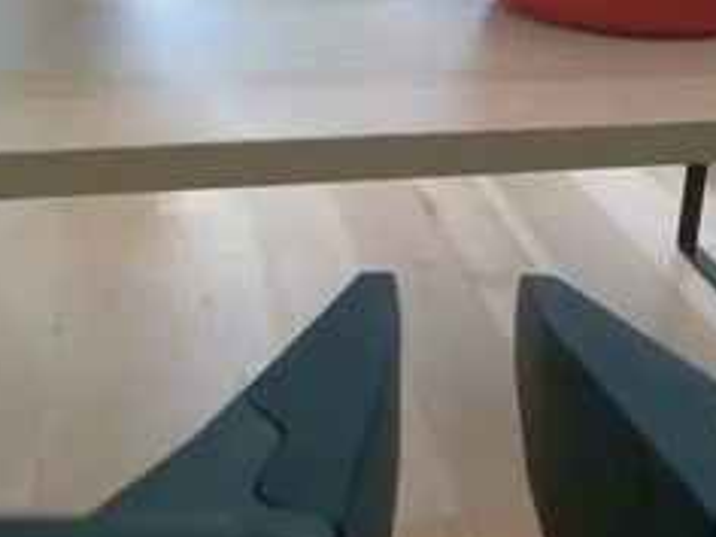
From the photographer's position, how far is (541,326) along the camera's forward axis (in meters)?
0.097

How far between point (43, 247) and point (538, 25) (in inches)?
10.55

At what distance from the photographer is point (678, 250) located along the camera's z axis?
49.4 cm

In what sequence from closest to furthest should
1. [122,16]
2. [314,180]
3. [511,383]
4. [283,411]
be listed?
[283,411], [314,180], [122,16], [511,383]

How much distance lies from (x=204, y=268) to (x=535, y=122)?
0.243 m

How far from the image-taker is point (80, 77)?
0.886 ft

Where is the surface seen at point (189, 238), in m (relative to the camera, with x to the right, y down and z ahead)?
(-0.083, -0.016, 0.487)

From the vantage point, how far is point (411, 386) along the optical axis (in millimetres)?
390

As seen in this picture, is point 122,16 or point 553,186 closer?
point 122,16

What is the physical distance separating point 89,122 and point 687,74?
172mm

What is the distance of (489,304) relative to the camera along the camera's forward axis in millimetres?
445

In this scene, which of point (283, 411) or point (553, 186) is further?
point (553, 186)

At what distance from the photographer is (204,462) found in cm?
6.5

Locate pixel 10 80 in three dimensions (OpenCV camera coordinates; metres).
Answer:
(-0.095, -0.052, 0.265)

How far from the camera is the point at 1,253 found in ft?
1.526

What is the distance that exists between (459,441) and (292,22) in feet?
0.528

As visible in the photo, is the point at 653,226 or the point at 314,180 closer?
the point at 314,180

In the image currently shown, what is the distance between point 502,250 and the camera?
0.487 metres

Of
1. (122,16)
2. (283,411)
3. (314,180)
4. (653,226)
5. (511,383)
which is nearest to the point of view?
(283,411)

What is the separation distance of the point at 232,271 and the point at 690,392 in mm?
392

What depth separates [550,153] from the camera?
0.252 m

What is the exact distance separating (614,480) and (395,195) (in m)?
0.459

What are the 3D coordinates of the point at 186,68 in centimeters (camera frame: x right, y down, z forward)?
(-4.9, -5.7, 27.6)
